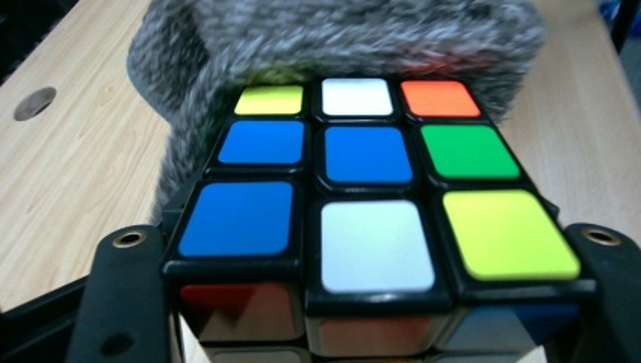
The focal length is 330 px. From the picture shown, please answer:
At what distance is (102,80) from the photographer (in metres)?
0.343

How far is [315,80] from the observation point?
9.3 centimetres

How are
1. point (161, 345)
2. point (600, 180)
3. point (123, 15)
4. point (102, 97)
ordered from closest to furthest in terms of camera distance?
point (161, 345) < point (600, 180) < point (102, 97) < point (123, 15)

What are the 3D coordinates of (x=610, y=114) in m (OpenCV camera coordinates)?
(0.167, -0.039, 0.188)

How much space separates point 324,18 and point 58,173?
299mm

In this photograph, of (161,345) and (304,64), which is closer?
(161,345)

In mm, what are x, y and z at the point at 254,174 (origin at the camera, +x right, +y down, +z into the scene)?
(-14, -2, 72)

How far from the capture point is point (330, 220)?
64mm

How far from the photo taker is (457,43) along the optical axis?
8.6 centimetres

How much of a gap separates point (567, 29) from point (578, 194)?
13.5 cm

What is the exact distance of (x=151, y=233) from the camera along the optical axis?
0.076 m

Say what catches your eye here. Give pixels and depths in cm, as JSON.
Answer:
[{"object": "puzzle cube", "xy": [363, 198], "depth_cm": 6.7}, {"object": "grey fuzzy cloth", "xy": [340, 34], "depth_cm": 8.7}]

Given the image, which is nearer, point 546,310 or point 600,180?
point 546,310

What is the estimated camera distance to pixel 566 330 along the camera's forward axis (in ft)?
0.202

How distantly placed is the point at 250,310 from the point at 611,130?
0.722 ft

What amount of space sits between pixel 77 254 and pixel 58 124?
0.167 m

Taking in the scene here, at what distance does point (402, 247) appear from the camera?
0.060 metres

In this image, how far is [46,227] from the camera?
24.8 cm
